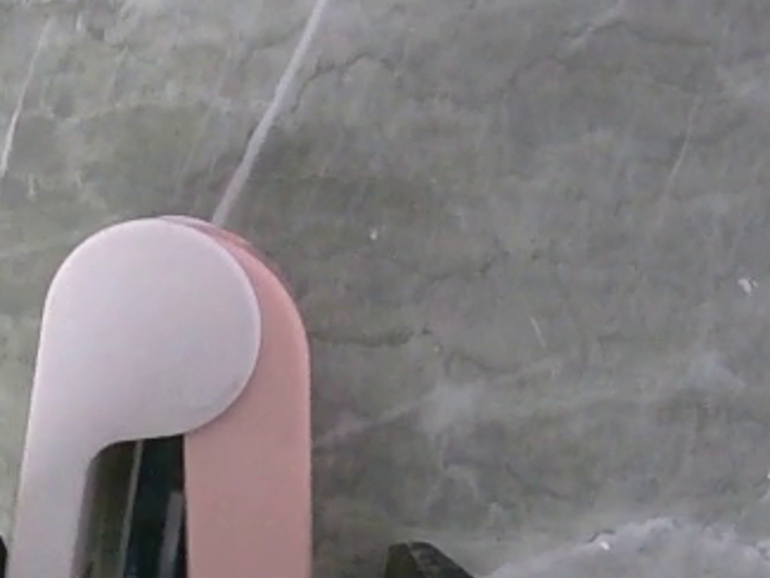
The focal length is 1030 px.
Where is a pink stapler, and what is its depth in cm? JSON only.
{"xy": [164, 444], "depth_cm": 13.6}
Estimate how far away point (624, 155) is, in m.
0.14
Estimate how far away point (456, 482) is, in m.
0.15
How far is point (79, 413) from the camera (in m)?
0.12
